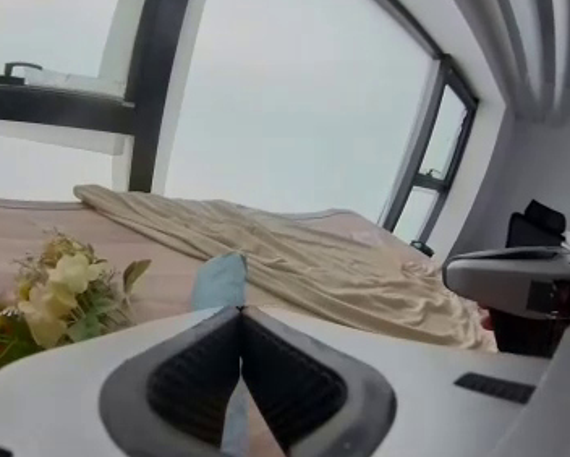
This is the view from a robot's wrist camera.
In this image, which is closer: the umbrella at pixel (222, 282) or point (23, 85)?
The umbrella at pixel (222, 282) is closest.
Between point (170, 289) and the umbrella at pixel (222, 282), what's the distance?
I'd say 0.097 meters.
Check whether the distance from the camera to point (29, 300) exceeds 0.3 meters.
no
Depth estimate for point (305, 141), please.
The camera is 1.085 meters from point (305, 141).
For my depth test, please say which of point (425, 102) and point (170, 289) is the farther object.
I think point (425, 102).
